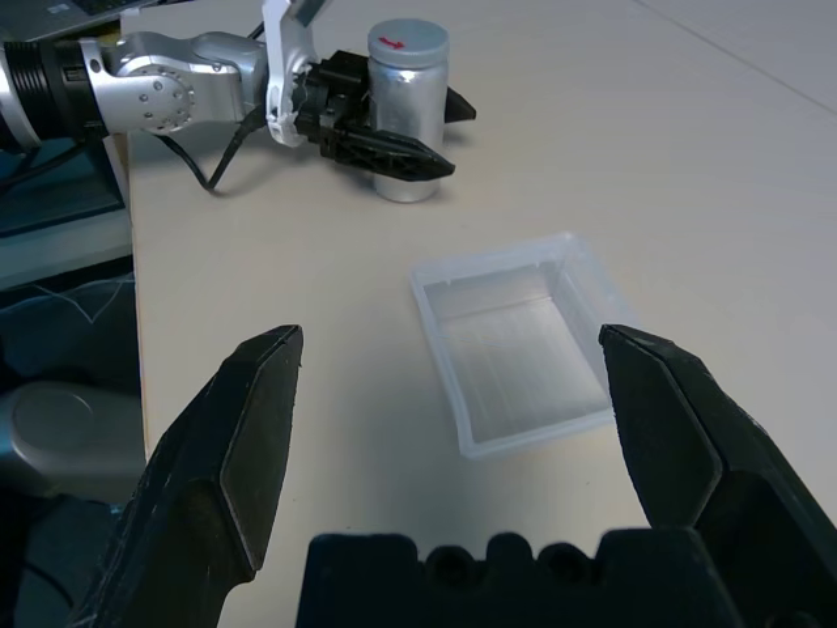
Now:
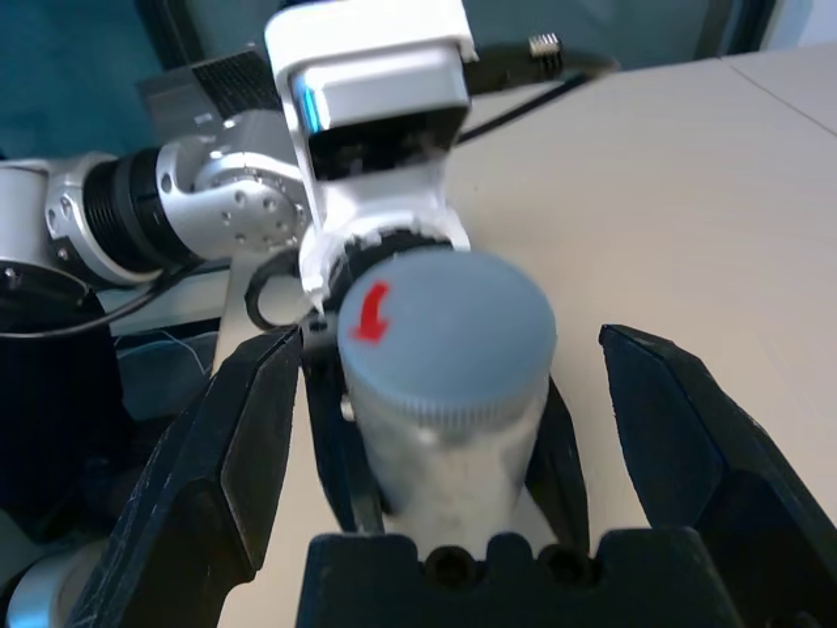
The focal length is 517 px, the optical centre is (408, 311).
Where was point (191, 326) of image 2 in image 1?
[68, 276]
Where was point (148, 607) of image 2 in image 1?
on the gripper
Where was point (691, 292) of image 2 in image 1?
[520, 107]
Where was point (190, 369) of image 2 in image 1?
[75, 321]
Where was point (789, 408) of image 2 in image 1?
[591, 170]
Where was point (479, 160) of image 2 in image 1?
[338, 31]
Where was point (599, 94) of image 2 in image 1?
out of view
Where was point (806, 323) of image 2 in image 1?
[604, 118]
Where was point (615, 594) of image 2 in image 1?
on the gripper
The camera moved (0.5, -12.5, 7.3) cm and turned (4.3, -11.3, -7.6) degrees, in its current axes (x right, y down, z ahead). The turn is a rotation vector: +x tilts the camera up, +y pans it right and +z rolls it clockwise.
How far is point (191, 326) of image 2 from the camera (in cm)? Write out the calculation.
Match in image 1: (68, 276)
Lens distortion: small
Corrected for the turn = (68, 276) rotated by (-4.3, 11.3, 7.6) degrees = (204, 283)
Parallax in y = 283 − 326 = -43 px
Pixels from centre = 283 − 311 = -28 px
Depth = (focal length × move down − pixels from centre × move ahead) ÷ parallax = (517 × (-12.5) − (-28) × 7.3) ÷ (-43) = (-6462.5 − (-204.4)) ÷ (-43) = -6258.1 ÷ (-43) = 145.5 cm
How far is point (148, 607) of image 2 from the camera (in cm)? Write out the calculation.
Match in image 1: it moves with the camera, so can't triangulate
Estimated depth ≈ 6.2 cm
